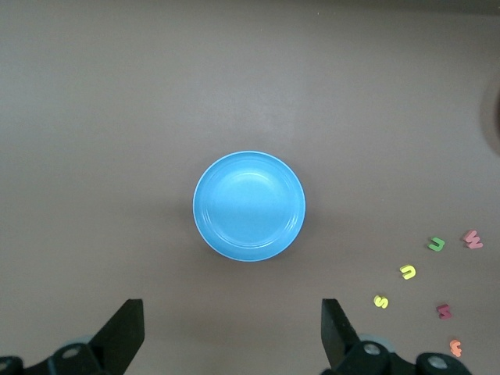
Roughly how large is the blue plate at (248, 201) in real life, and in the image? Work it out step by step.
Actual span ≈ 19.6 cm
Opposite edges: (193, 206), (305, 206)
Span in the image = 305 - 193 = 112 px
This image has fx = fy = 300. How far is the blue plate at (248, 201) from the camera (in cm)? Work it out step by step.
Distance = focal length · actual span / span in the image = 300 · 19.6 / 112 = 52.5 cm
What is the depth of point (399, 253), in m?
0.567
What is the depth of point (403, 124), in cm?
54.0
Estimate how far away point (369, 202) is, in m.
0.556
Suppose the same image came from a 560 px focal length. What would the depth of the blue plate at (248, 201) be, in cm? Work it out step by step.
Distance = focal length · actual span / span in the image = 560 · 19.6 / 112 = 98.0 cm
